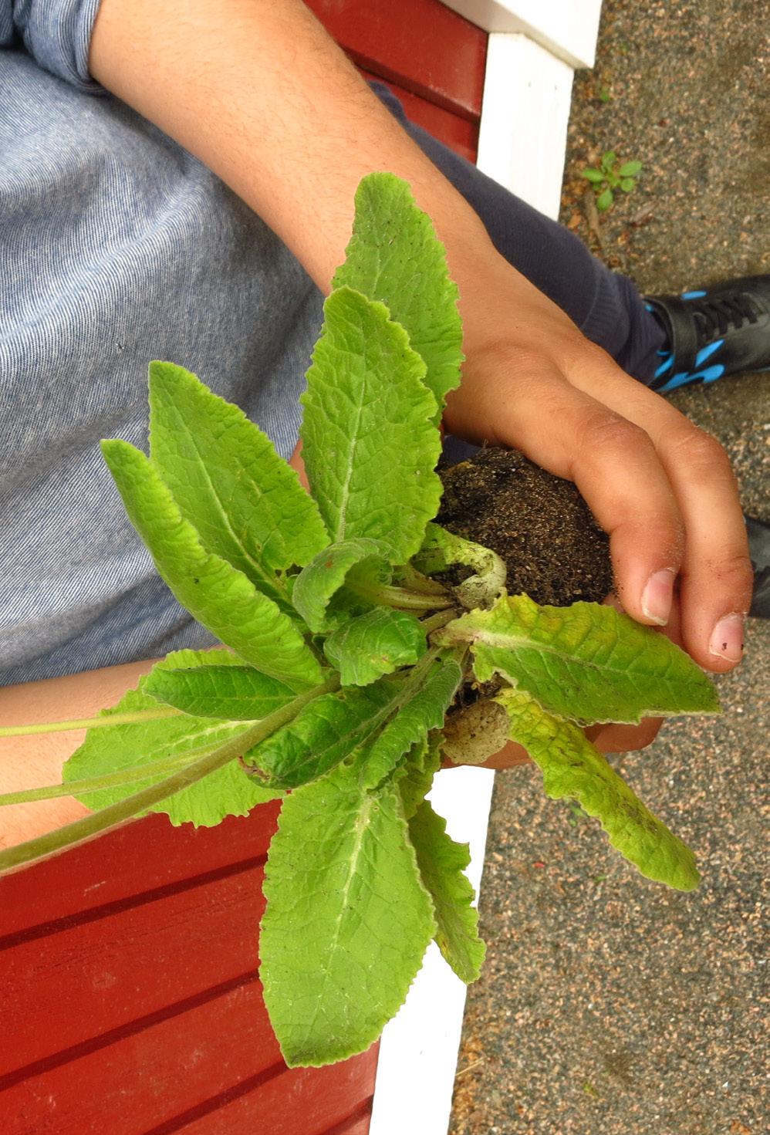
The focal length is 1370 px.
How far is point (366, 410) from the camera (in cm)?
41.4
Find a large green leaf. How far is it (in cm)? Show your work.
Location: (341, 920)
Edge pixels: (327, 1062), (352, 768)
Size in the image = sqrt((352 - 327)**2 + (1062 - 768)**2) = 295 px
True size ~ 9.3 cm
Depth = focal length * true size / size in the image = 1370 * 9.3 / 295 = 43.2 cm
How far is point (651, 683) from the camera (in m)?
0.418
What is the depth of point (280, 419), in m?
0.606
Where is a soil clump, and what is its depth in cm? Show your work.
Location: (527, 525)
Edge pixels: (447, 467), (606, 592)
Size in the image = sqrt((606 - 447)**2 + (592 - 467)**2) = 202 px
True size ~ 6.7 cm
Depth = focal length * true size / size in the image = 1370 * 6.7 / 202 = 45.4 cm
